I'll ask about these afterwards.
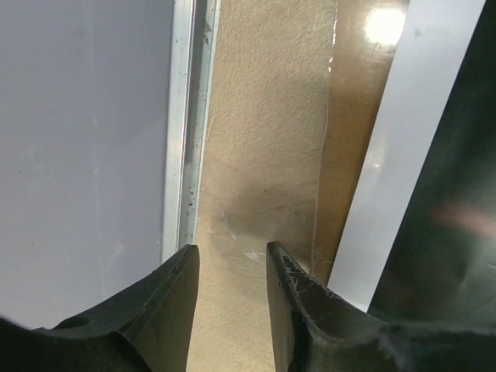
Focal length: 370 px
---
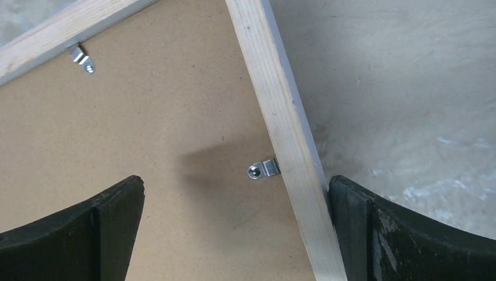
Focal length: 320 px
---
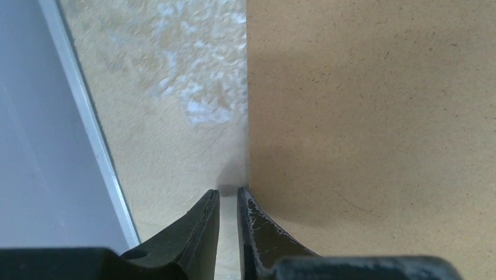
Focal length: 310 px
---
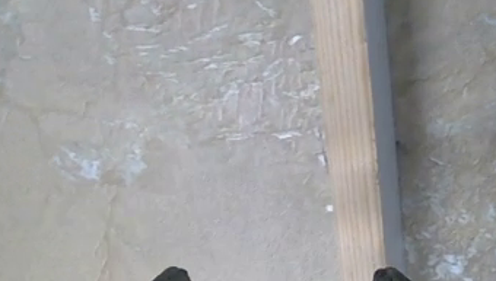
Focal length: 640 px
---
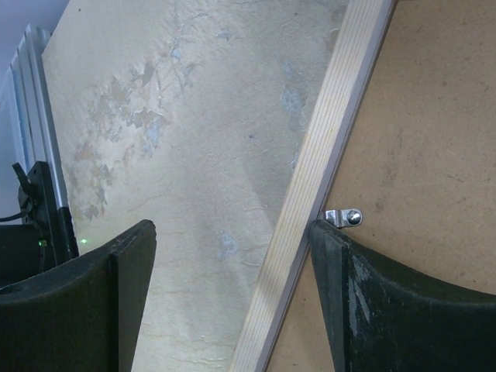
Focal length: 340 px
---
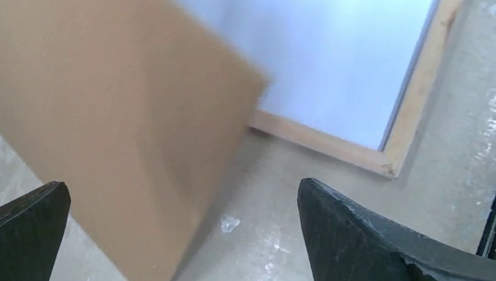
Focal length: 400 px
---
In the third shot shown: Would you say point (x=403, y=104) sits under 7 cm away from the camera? No
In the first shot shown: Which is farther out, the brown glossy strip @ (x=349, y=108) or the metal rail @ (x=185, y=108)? The metal rail
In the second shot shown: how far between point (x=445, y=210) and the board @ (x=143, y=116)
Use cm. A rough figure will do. 18 cm
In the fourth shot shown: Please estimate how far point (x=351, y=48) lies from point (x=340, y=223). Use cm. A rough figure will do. 5 cm
